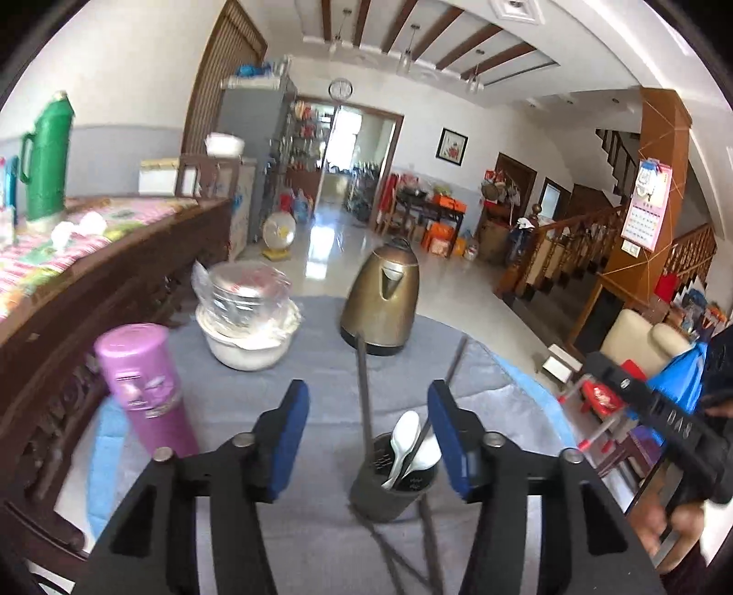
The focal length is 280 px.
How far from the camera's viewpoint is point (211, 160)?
1.18m

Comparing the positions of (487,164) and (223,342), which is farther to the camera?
(487,164)

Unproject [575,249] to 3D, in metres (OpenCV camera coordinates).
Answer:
(2.659, -0.818, 2.772)

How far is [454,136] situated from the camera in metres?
3.87

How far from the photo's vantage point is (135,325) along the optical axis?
0.16 m

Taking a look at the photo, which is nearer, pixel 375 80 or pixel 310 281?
pixel 310 281

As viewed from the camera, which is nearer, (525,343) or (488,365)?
(488,365)

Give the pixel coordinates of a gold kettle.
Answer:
(382, 298)

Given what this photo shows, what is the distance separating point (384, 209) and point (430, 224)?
30.46 inches

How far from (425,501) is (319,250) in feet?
9.68

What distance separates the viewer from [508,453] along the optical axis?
63 millimetres

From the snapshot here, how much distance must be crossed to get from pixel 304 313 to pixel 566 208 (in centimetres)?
632.9

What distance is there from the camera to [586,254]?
2.79 m

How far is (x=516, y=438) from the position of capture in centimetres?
43.9

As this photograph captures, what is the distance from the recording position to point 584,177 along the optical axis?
150.19 inches

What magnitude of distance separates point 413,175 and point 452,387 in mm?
4435

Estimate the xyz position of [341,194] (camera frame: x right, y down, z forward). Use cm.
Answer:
(-42.0, -209.3, 459.6)

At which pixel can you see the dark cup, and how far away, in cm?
[380,500], 25.5 cm

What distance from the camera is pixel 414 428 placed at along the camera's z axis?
0.956 ft
